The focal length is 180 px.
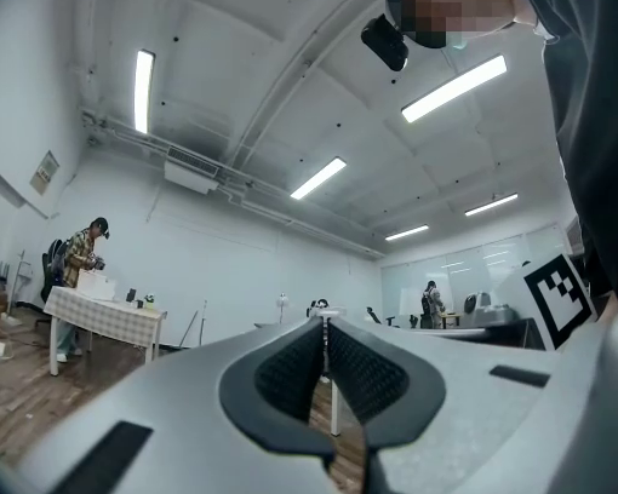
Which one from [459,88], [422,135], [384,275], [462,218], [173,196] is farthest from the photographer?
[384,275]

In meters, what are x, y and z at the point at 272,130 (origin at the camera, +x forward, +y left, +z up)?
(2.671, 0.648, 1.927)

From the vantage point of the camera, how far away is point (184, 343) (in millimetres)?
2711

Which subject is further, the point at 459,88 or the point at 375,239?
the point at 375,239

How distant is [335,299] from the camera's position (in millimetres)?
4920

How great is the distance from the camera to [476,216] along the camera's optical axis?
3.913 m

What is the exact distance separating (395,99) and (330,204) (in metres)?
3.116

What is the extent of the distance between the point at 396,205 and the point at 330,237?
6.976 ft

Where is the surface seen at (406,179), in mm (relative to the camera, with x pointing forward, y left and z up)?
(3661, -2230, 1532)

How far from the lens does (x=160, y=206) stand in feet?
9.395

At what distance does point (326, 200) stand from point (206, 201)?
9.421 feet

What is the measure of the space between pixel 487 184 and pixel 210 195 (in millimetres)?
6473

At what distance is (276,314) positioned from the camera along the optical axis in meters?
3.863

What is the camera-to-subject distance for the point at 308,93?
6.671ft

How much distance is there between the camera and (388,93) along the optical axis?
189.9 centimetres

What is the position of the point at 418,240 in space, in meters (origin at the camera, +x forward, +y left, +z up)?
(5.225, -3.487, 0.168)

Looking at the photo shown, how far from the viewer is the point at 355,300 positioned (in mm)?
5408

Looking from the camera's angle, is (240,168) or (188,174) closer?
(188,174)

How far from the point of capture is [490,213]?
362.4 centimetres

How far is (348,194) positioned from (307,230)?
4.560 feet

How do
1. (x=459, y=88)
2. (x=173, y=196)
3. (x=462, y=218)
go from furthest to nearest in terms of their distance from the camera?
(x=462, y=218)
(x=173, y=196)
(x=459, y=88)

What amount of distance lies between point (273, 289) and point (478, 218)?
5766 mm

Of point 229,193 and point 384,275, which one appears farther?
point 384,275
